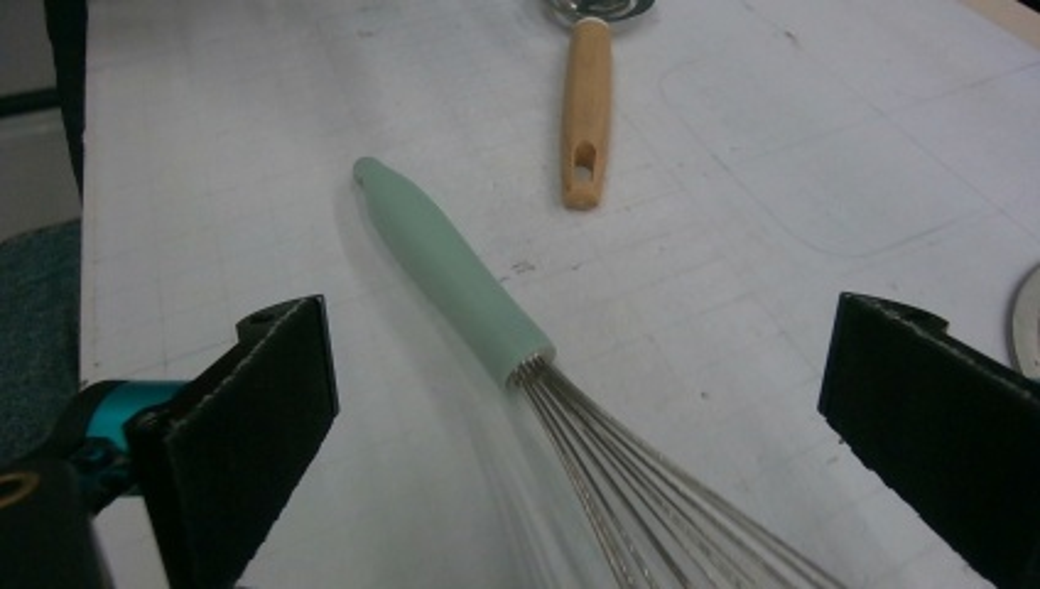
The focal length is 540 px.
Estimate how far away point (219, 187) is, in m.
0.239
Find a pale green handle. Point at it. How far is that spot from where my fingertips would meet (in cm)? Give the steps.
Where the fingertips would meet: at (562, 325), depth ≈ 11.2 cm
Pale green handle: at (445, 268), depth ≈ 19.7 cm
Ahead = object depth - fingertip depth = 19.7 - 11.2 = 8.5 cm
Right of the fingertips ≈ -3.7 cm
Down from the fingertips ≈ -1.6 cm
Total distance = √(ahead² + right² + down²) = √(8.5² + (-3.7)² + (-1.6)²) = 9.4 cm
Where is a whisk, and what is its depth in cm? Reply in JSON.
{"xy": [678, 538], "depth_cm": 16.0}
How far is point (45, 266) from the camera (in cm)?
28.7
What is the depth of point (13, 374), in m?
0.259
